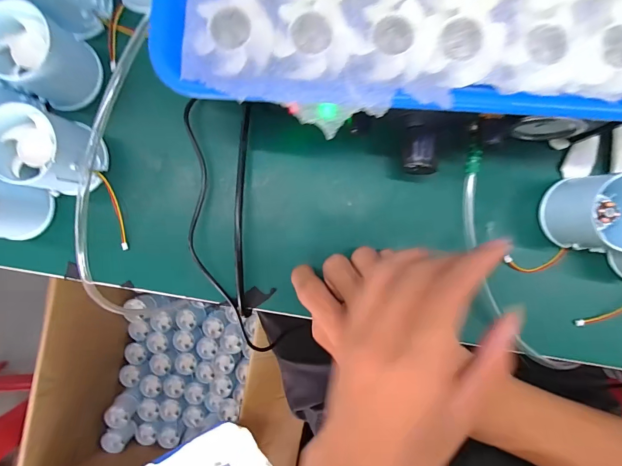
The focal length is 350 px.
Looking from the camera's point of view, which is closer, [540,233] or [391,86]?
[391,86]

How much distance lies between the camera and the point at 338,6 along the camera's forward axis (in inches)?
7.62

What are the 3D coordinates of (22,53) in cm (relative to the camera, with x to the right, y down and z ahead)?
(-19.9, -12.4, 24.9)

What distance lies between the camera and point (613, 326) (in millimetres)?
280

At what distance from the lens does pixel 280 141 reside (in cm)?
27.6

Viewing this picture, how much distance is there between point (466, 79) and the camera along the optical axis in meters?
0.183

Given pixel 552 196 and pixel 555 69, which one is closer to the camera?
pixel 555 69

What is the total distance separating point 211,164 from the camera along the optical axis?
0.287 m

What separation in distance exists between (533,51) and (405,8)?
0.236ft

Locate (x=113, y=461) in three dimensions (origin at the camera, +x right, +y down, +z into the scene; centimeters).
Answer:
(-44.0, 51.0, 77.7)

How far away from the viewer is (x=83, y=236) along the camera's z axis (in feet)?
0.828

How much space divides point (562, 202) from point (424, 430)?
0.686 ft

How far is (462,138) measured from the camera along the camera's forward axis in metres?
0.262

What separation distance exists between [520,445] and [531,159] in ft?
0.664

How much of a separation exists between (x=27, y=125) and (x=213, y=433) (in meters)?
0.486

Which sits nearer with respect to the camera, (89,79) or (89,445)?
(89,79)

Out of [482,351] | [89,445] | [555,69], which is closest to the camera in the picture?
[482,351]

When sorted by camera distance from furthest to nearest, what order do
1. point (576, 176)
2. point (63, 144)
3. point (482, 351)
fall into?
point (576, 176), point (63, 144), point (482, 351)

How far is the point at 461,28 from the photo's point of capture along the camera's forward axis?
187 mm

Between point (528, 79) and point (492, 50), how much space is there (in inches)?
0.98

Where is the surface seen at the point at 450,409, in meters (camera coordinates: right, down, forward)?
(0.066, 0.083, 0.161)

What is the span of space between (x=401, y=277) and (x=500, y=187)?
0.141 m

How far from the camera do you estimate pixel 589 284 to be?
27.3 centimetres
